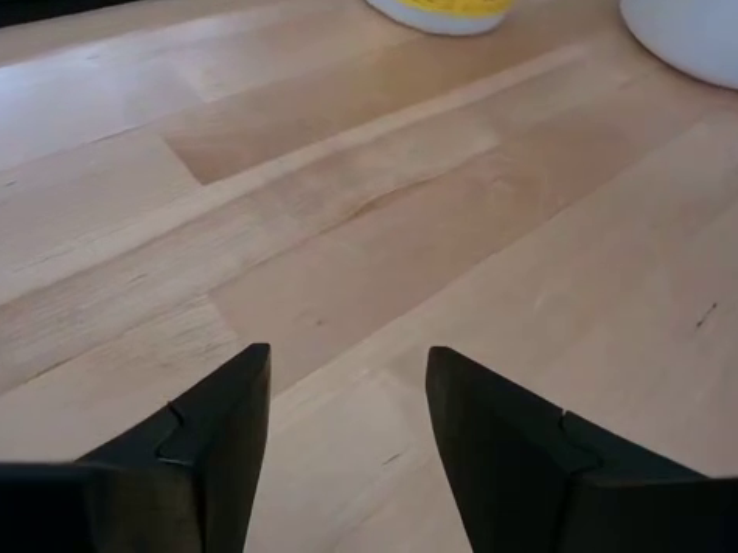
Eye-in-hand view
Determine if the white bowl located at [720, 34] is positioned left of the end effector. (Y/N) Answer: N.
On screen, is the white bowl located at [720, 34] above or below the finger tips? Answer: The white bowl located at [720, 34] appears above the finger tips in the camera image.
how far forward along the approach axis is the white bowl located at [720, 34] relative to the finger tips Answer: The remaining forward travel before the fingers are even with the white bowl located at [720, 34] is 22.6 cm.
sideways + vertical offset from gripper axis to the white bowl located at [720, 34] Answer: To line the gripper up with the white bowl located at [720, 34] in its own frame, it should move 23.4 cm right and 9.0 cm up.
